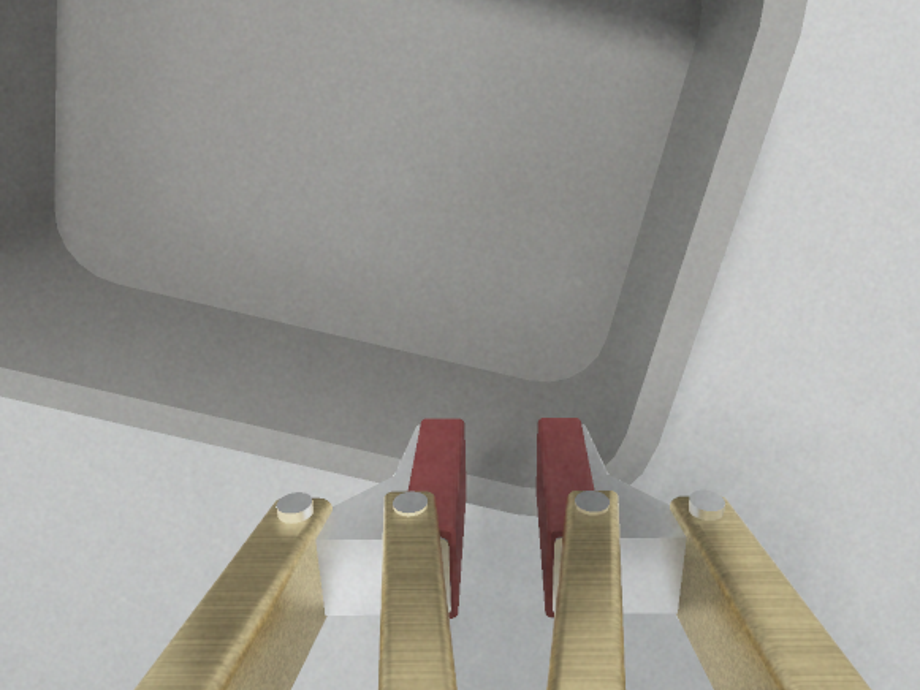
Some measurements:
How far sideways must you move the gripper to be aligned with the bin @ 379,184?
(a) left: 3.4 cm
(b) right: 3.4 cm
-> (a) left: 3.4 cm
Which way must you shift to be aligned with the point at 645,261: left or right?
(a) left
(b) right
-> (b) right
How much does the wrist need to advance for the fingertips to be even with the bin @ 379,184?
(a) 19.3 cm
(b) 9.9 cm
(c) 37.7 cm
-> (b) 9.9 cm
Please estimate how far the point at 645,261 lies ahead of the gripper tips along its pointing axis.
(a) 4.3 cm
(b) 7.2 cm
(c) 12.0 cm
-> (b) 7.2 cm
